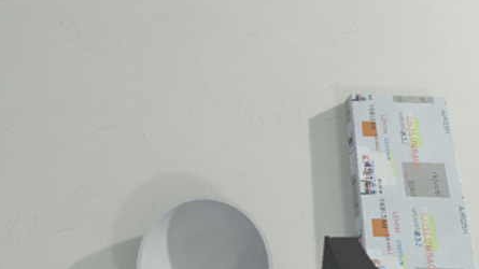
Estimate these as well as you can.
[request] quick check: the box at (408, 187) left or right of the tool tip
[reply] right
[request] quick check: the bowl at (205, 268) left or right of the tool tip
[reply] right
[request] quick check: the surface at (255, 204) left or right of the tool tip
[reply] right
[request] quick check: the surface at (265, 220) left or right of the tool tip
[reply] right
